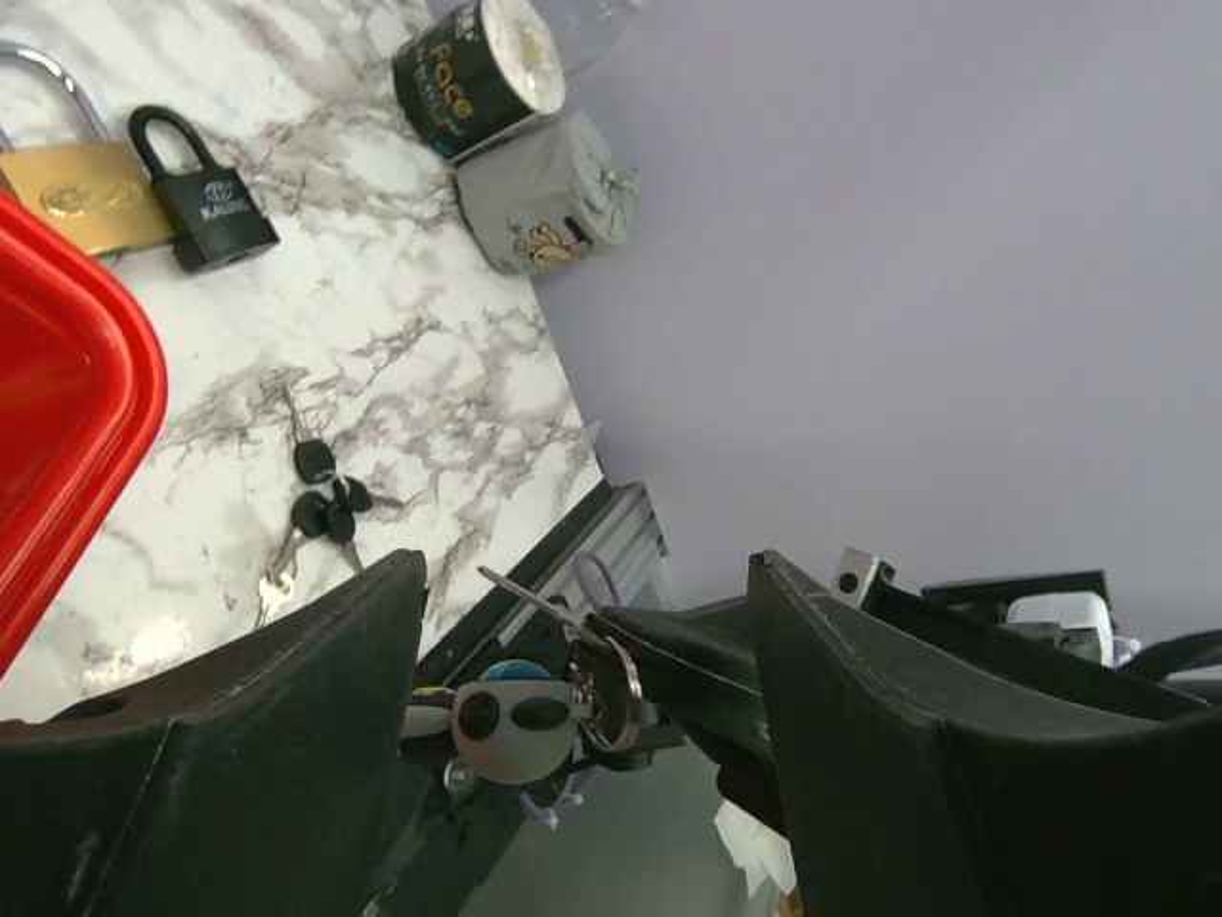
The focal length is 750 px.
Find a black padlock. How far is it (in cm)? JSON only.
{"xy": [214, 214], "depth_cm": 40.7}
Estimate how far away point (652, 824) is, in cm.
73.9
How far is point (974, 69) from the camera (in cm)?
56.7
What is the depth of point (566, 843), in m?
0.617
